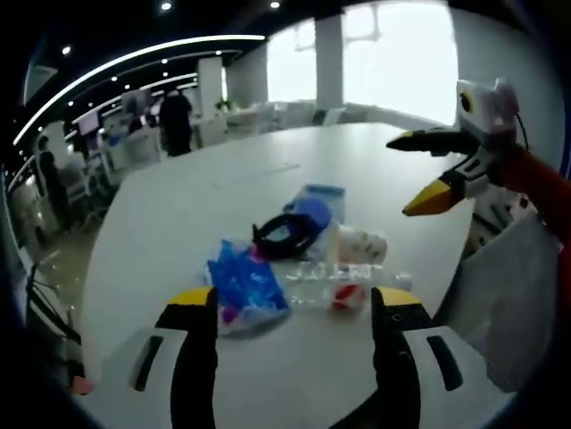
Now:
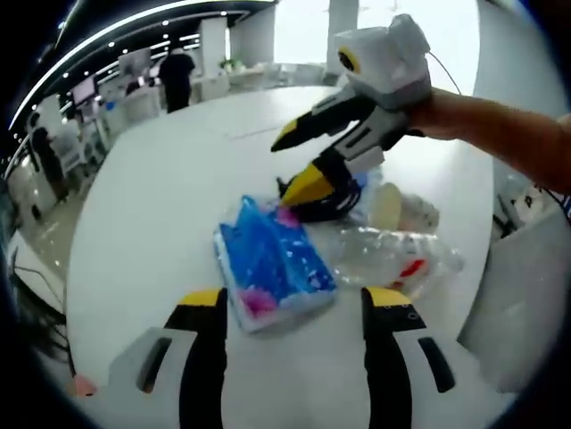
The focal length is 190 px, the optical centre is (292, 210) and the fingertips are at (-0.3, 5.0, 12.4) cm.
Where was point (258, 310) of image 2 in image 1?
[229, 320]
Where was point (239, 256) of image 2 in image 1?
[219, 284]
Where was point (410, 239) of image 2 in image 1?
[348, 269]
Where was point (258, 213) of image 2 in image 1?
[232, 253]
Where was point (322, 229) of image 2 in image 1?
[283, 264]
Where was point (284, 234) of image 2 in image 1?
[253, 268]
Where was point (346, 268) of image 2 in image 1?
[297, 293]
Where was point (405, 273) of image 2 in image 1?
[340, 296]
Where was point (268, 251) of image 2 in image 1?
[237, 280]
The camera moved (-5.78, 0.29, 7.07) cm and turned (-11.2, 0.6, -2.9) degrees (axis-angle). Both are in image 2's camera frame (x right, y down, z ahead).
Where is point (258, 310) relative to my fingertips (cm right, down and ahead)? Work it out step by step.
Same point in image 1: (229, 320)
Lens distortion: too large to triangulate
Depth ~ 15.4 cm
Right of the camera ~ -3.2 cm
Down from the camera ~ 9.1 cm
Offset = (right, down, depth) - fingertips = (-3.2, 9.1, 15.4) - (-0.3, 5.0, 12.4) = (-2.9, 4.1, 3.0) cm
Between the fingers? no
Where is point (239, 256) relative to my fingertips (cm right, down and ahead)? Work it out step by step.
Same point in image 1: (219, 284)
Lens distortion: too large to triangulate
Depth ~ 18.9 cm
Right of the camera ~ -5.6 cm
Down from the camera ~ 4.9 cm
Offset = (right, down, depth) - fingertips = (-5.6, 4.9, 18.9) - (-0.3, 5.0, 12.4) = (-5.3, -0.1, 6.5) cm
Between the fingers? no
